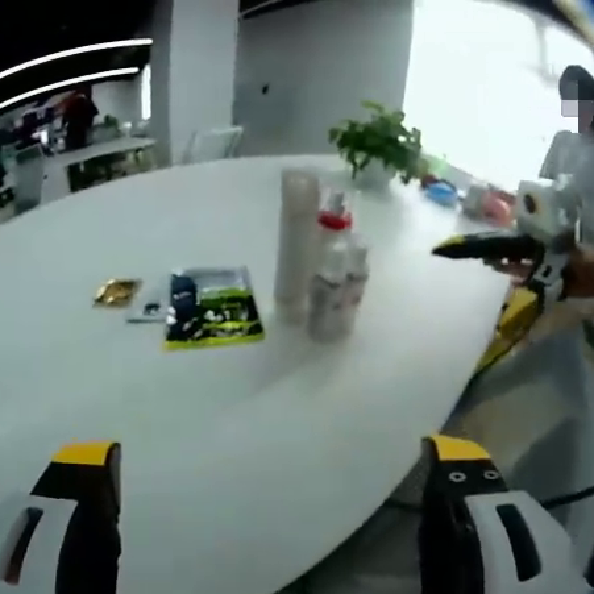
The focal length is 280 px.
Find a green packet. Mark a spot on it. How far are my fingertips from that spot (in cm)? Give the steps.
Where the fingertips would meet: at (257, 423), depth ~ 12.4 cm
Green packet: at (211, 312), depth ~ 36.0 cm
Forward = object depth - fingertip depth = 36.0 - 12.4 = 23.6 cm
Right of the fingertips ~ -6.5 cm
Down from the fingertips ~ -5.3 cm
Distance = sqrt(forward**2 + right**2 + down**2) = sqrt(23.6**2 + (-6.5)**2 + (-5.3)**2) = 25.0 cm
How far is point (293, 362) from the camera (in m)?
0.310
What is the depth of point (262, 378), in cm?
29.2
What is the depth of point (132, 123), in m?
3.289
